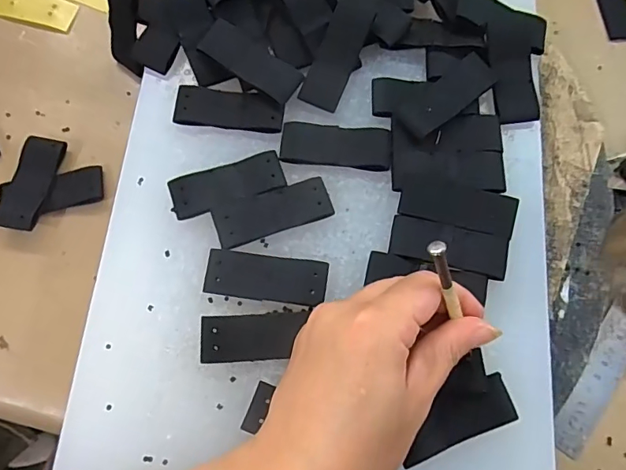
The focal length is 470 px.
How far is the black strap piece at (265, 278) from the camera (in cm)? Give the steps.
Endpoints: (206, 271), (326, 285)
Physical size ~ 6.7 cm
Size in pixels = sqrt((326 - 206)**2 + (285 - 271)**2) = 121 px
Distance = focal length * physical size / size in pixels = 470 * 6.7 / 121 = 26.0 cm
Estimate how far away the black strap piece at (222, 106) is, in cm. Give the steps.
Endpoints: (175, 104), (283, 115)
Physical size ~ 6.8 cm
Size in pixels = sqrt((283 - 175)**2 + (115 - 104)**2) = 109 px
Distance = focal length * physical size / size in pixels = 470 * 6.8 / 109 = 29.3 cm
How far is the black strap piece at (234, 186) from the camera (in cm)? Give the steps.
Endpoints: (172, 202), (280, 165)
Physical size ~ 6.7 cm
Size in pixels = sqrt((280 - 172)**2 + (202 - 165)**2) = 114 px
Distance = focal length * physical size / size in pixels = 470 * 6.7 / 114 = 27.6 cm
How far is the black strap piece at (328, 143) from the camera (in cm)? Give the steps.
Endpoints: (280, 142), (390, 150)
Physical size ~ 6.7 cm
Size in pixels = sqrt((390 - 280)**2 + (150 - 142)**2) = 110 px
Distance = focal length * physical size / size in pixels = 470 * 6.7 / 110 = 28.6 cm
